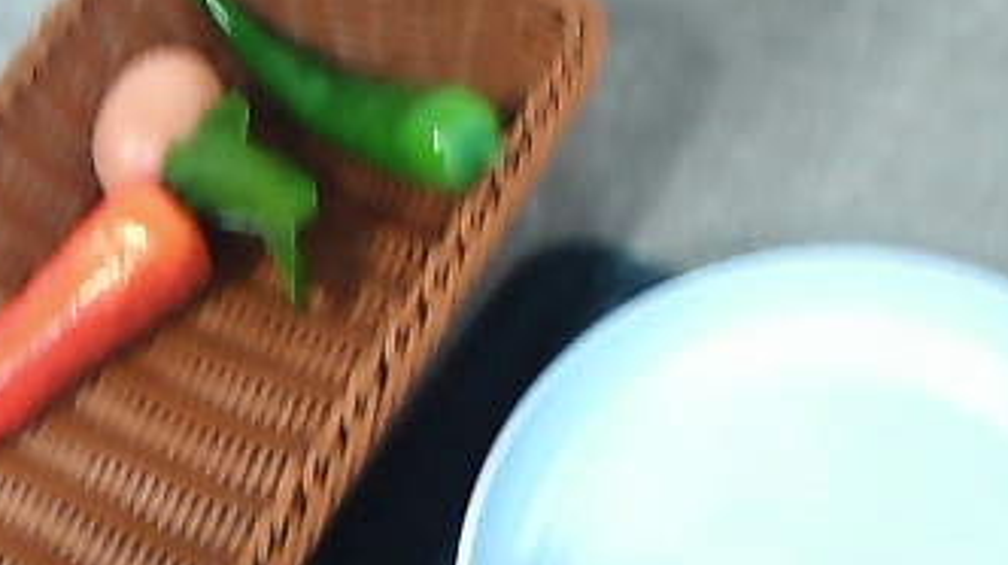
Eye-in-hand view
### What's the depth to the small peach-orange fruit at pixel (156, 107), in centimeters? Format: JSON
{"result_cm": 45.9}

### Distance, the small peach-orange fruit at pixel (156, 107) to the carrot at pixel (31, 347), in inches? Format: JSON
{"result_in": 3.6}

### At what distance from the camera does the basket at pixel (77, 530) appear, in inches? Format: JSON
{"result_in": 17.1}

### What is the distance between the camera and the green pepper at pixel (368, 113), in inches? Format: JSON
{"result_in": 17.4}

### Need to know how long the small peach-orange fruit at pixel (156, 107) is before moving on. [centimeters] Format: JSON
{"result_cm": 5.6}

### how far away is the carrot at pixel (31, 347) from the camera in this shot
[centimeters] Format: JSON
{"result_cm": 43.6}

